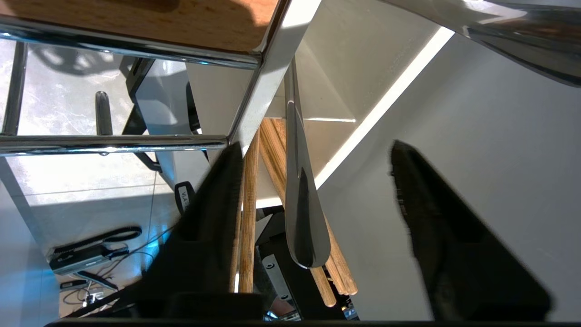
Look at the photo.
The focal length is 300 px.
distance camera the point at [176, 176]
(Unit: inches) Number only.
27.1
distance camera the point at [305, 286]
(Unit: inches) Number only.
15.0
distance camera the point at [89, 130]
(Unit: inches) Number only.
32.5
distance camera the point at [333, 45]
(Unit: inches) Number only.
8.3
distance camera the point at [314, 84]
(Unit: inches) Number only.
8.5
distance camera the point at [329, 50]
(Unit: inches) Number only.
8.4
